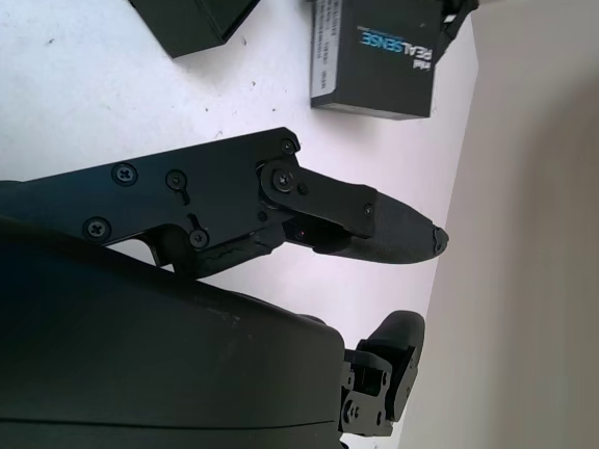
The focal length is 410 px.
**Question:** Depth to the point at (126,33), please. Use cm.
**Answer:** 19.3

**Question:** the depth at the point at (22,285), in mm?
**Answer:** 51

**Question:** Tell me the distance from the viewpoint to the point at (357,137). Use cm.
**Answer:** 39.5

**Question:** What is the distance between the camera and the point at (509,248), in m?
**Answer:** 0.807

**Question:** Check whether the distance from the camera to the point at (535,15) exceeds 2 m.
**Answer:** No.

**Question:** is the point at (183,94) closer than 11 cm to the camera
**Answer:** No.

